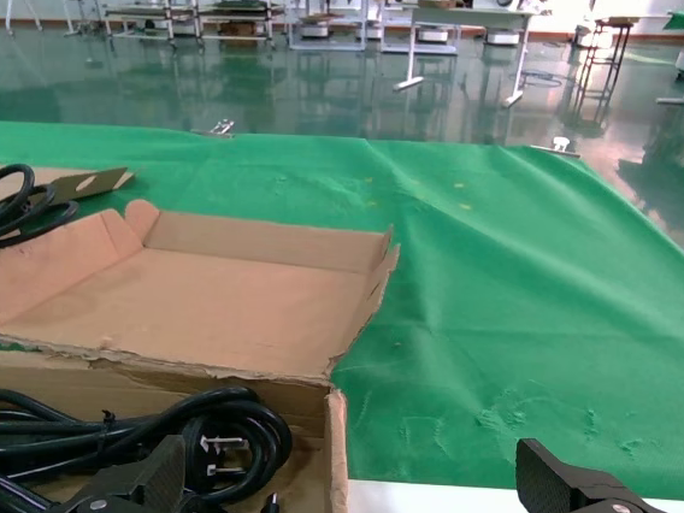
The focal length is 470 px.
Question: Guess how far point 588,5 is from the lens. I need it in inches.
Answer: 157 inches

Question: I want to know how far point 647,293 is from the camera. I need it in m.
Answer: 0.40 metres

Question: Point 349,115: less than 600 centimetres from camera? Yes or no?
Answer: Yes

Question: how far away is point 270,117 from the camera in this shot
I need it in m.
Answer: 3.24 metres

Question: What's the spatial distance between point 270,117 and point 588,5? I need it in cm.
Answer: 293 centimetres

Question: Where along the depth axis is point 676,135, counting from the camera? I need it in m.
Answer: 2.96 metres

